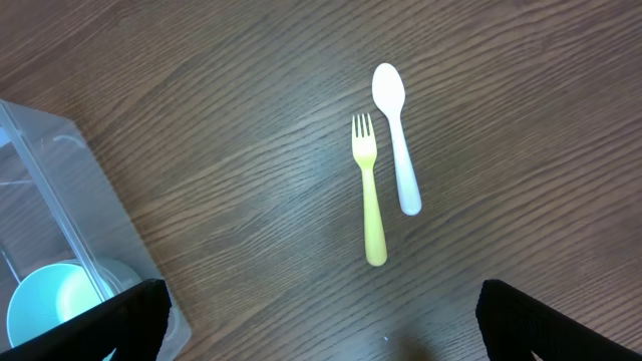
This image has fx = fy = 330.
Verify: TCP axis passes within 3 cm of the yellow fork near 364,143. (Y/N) N
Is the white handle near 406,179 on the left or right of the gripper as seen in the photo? right
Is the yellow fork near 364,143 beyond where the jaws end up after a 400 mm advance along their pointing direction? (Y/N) N
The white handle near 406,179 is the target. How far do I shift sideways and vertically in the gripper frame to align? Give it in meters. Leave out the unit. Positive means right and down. 0.091, 0.071
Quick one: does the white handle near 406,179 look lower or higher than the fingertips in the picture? higher
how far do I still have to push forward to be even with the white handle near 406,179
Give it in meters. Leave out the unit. 0.239
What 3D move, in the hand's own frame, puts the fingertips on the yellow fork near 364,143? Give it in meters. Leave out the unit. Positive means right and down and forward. 0.048, 0.039, 0.259
